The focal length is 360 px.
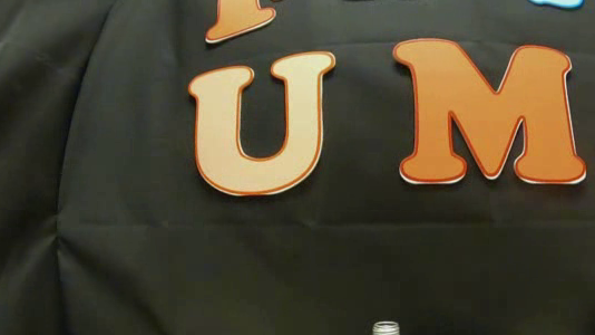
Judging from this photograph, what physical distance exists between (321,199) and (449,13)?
53.8 centimetres

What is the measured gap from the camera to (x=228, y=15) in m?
0.798

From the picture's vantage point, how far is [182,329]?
655mm

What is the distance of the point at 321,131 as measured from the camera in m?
0.670

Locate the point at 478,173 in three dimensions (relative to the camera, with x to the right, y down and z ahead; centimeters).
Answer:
(32.6, 0.3, 59.0)

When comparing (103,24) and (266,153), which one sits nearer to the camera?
(266,153)

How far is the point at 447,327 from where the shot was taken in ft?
1.797

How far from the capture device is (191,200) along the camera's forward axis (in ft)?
2.311

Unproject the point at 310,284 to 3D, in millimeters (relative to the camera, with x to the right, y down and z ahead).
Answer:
(22, 240, 618)

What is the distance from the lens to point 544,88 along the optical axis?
0.577m

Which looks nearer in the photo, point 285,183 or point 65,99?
point 285,183

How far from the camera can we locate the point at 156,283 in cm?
68.5

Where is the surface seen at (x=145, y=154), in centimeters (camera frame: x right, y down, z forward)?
(-34.1, -4.3, 75.5)

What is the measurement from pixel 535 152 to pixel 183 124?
2.339 feet

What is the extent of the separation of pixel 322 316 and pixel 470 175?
403 mm

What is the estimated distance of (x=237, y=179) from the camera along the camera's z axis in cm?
68.9

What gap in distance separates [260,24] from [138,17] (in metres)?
0.403

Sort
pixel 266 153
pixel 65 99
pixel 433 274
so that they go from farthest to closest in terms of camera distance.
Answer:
pixel 65 99
pixel 266 153
pixel 433 274

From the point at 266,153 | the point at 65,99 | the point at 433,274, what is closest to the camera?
the point at 433,274

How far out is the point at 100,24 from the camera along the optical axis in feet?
3.145

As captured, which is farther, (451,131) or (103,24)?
(103,24)

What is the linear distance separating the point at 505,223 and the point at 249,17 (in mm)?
749

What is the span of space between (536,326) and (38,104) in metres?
1.284
